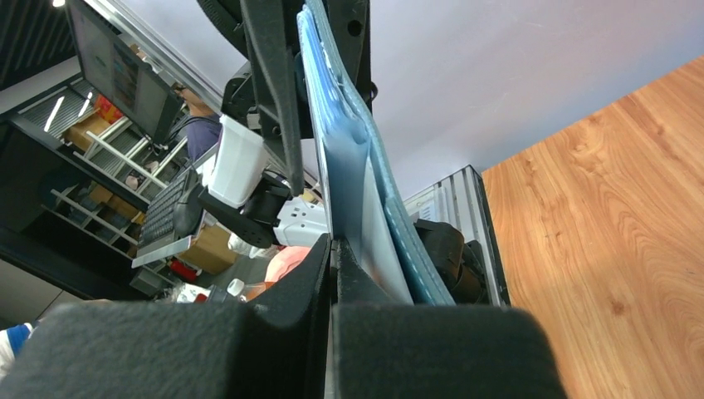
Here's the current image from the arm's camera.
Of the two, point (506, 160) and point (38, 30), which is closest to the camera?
Point (506, 160).
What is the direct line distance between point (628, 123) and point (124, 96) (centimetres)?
87 cm.
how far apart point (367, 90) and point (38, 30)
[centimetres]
461 cm.
